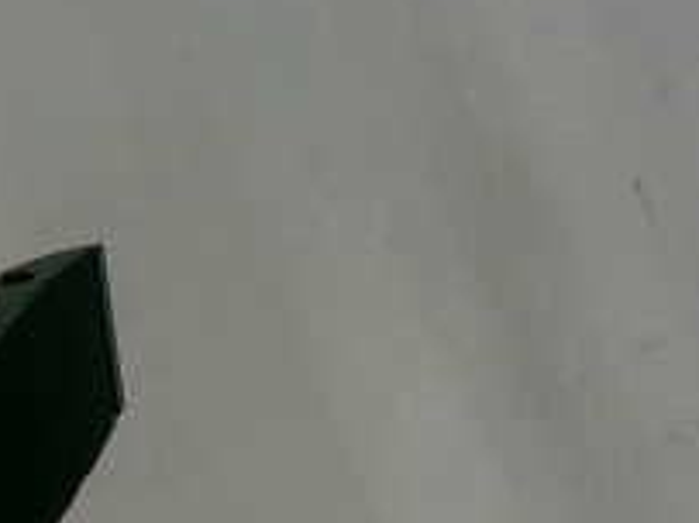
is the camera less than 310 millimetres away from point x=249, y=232 Yes.
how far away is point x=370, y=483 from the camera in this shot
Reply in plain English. Maybe 223 millimetres.
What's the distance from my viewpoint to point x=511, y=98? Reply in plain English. Point x=511, y=98 sits about 206 millimetres away.
